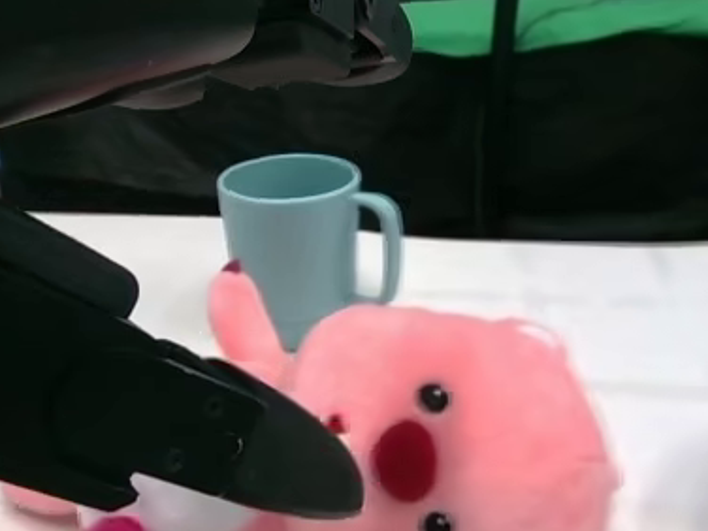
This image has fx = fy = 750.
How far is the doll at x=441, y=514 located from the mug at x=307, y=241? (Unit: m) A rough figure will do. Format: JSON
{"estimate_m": 0.20}
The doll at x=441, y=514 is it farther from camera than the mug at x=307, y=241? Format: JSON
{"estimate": false}
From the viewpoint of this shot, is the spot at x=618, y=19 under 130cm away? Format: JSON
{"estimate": true}
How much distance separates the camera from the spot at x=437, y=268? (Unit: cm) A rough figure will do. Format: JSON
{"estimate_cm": 52}
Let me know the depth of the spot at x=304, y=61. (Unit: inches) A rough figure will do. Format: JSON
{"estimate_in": 5}
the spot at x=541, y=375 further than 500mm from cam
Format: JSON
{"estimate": false}
